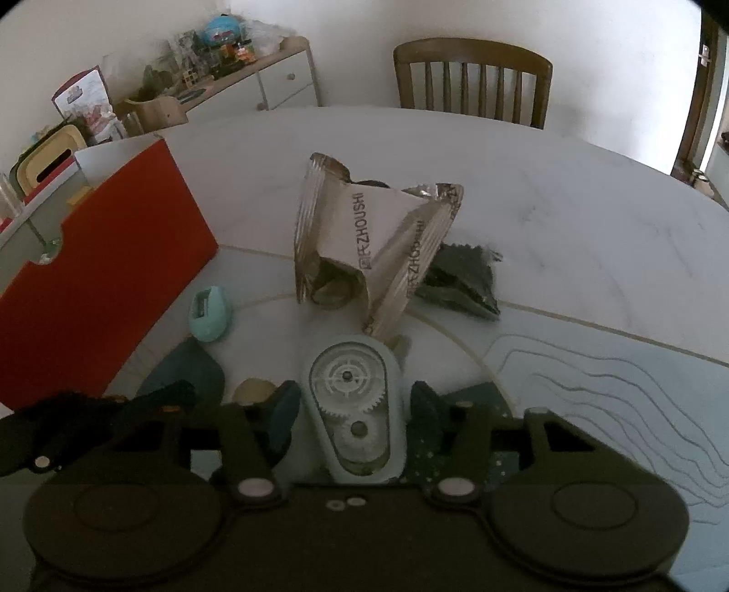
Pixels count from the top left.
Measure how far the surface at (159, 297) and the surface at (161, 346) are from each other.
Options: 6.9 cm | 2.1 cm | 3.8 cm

3.8 cm

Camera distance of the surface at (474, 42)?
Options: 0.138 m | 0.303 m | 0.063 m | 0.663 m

0.663 m

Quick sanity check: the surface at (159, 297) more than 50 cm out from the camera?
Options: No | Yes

No

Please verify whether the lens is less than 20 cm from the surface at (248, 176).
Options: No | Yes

No

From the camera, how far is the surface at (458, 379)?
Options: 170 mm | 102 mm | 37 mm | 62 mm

170 mm

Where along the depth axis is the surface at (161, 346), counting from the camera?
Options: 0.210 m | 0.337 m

0.210 m

